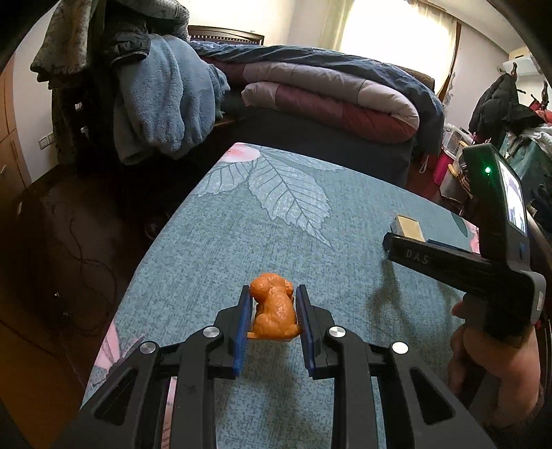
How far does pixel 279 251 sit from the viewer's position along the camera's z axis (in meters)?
0.184

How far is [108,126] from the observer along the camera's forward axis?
349 millimetres

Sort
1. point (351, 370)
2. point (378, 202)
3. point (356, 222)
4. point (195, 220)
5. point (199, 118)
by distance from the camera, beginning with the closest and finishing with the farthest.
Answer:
point (351, 370)
point (195, 220)
point (356, 222)
point (378, 202)
point (199, 118)

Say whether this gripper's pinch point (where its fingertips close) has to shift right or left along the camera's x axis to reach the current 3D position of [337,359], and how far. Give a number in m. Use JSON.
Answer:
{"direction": "right", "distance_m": 0.023}

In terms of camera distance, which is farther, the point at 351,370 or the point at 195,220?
the point at 195,220

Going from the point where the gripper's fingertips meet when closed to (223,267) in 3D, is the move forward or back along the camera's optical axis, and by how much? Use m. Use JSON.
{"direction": "forward", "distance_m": 0.033}

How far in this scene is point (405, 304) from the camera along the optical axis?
0.531 feet

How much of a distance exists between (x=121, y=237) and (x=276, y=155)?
0.836m

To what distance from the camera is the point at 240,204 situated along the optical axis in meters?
0.219

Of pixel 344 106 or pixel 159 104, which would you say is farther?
pixel 344 106

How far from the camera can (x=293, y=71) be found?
19.11 inches

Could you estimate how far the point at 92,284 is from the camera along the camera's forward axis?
602mm

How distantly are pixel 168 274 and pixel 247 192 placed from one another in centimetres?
12.9

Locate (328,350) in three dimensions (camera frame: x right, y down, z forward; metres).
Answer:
(0.021, 0.041, 0.068)

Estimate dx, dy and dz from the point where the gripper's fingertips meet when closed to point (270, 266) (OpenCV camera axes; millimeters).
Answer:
(-1, -11, 41)

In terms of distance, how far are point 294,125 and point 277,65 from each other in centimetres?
22.3

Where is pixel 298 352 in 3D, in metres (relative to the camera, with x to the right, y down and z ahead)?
(0.018, 0.077, 0.126)

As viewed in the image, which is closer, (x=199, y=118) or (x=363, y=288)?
(x=363, y=288)

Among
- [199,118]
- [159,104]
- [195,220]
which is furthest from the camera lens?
[199,118]

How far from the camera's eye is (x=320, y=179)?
285 mm

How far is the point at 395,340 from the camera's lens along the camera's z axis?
13.7 centimetres

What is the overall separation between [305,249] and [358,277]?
2.17 inches

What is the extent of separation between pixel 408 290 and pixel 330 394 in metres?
0.128

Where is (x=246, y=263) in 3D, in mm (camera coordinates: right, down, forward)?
(-21, 21, 170)

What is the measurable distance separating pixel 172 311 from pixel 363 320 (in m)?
0.144

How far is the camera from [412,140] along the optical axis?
458 mm

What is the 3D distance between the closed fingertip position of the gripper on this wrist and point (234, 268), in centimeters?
4.6
